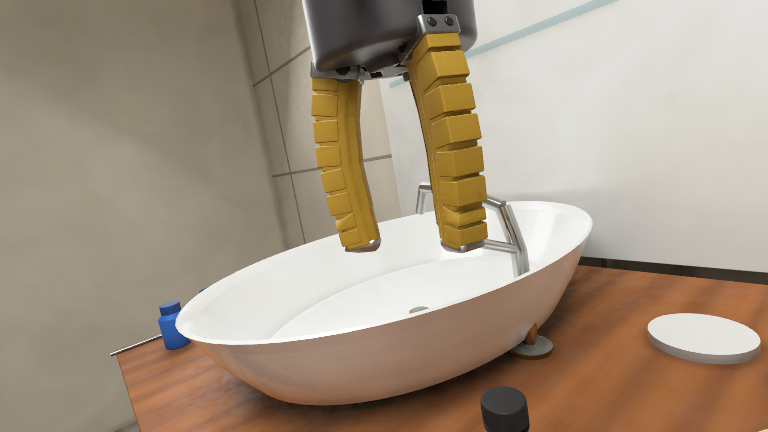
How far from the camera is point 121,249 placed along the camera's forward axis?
210.4 centimetres

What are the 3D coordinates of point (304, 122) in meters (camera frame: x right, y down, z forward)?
(-0.441, -0.519, 2.150)

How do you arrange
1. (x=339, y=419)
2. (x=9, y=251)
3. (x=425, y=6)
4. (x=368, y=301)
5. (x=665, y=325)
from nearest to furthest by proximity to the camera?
1. (x=425, y=6)
2. (x=339, y=419)
3. (x=665, y=325)
4. (x=368, y=301)
5. (x=9, y=251)

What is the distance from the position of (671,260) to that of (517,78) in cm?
58.6

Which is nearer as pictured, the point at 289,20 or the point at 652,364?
the point at 652,364

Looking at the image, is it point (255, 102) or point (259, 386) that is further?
point (255, 102)

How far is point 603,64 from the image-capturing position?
0.894 metres

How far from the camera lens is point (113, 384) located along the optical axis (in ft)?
6.848

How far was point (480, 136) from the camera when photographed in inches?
6.79

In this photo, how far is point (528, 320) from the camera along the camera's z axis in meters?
0.592

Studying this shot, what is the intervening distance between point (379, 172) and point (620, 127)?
1021mm

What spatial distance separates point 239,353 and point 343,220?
348 millimetres

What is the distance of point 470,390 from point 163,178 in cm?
222.4

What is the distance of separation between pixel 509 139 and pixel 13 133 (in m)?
2.241

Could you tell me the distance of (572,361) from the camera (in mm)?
585

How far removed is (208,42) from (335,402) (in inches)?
97.54

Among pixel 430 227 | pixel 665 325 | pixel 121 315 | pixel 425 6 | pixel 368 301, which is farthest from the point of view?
pixel 121 315

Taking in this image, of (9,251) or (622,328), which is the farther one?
(9,251)

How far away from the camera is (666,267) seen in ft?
3.163

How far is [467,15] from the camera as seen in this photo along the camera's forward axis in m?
0.182

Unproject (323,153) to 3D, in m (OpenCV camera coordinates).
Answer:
(-0.033, -0.035, 0.214)

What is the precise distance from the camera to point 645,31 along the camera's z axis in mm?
820

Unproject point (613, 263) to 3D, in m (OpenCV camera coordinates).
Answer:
(0.628, 0.130, 1.059)
